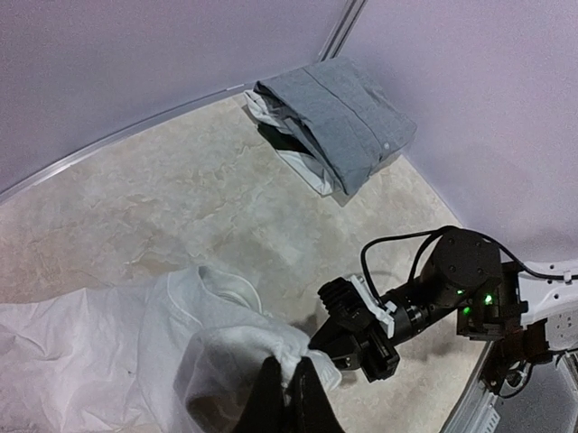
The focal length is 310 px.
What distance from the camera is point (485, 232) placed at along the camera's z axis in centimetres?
63.0

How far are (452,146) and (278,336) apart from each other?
0.655 meters

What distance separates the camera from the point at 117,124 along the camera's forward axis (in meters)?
0.441

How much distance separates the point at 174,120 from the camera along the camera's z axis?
0.490 meters

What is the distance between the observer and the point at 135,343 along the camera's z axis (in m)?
0.312

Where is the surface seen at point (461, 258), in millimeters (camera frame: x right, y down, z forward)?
(151, 40, 234)

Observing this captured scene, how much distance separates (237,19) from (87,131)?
301 mm

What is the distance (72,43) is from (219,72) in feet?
0.946

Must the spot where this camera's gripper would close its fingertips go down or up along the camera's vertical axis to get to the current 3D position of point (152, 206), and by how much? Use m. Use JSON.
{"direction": "up", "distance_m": 0.061}

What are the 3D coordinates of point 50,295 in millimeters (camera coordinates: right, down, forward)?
(-301, 106, 301)

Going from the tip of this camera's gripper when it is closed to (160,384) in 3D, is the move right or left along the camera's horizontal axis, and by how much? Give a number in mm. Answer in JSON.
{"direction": "left", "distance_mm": 145}

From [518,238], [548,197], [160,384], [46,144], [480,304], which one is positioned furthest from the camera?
[518,238]

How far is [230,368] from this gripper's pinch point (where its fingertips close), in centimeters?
2.7

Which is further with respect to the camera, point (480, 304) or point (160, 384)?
point (160, 384)

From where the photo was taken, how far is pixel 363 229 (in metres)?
0.512

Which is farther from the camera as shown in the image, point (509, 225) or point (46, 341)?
point (509, 225)

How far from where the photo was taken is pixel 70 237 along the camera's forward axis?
345mm

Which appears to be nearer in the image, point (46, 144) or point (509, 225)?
point (46, 144)

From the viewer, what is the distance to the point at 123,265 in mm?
356

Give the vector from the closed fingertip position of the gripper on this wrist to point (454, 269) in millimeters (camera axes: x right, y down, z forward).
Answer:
(142, -4, 138)

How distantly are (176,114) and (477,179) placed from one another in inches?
24.93

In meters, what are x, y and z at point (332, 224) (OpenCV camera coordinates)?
(0.075, 0.020, 0.495)

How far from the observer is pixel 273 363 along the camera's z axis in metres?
0.086

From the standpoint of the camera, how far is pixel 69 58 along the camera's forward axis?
0.930 ft

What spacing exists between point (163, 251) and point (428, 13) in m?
0.653

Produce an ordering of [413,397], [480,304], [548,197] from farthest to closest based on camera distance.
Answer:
[548,197]
[413,397]
[480,304]

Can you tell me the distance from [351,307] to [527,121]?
21.17 inches
